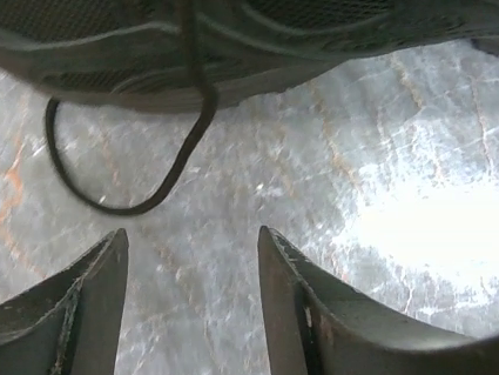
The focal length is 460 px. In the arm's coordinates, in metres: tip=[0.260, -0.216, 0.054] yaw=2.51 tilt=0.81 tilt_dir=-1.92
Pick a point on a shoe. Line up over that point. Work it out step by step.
Shoe: at (166, 5)
Spot straight below the gripper: (224, 215)
Gap right in the picture ≈ 0.003 m
Gap up in the picture ≈ 0.065 m
Picture right, in the arm's axes = (cos(yaw), sin(yaw)) = (cos(2.51), sin(2.51)) = (-0.807, 0.590)
Picture up, in the arm's axes = (-sin(yaw), cos(yaw)) = (-0.590, -0.807)
Move = gap right × picture right + gap up × picture up = 0.003 × (-0.807, 0.590) + 0.065 × (-0.590, -0.807) = (-0.041, -0.051) m
New position = tip + move = (0.260, -0.216) + (-0.041, -0.051) = (0.219, -0.267) m
Length of the move = √((-0.041)² + (-0.051)²) = 0.065 m
Lined up before the move (within 0.02 m)? 0.065 ≥ 0.02, so no
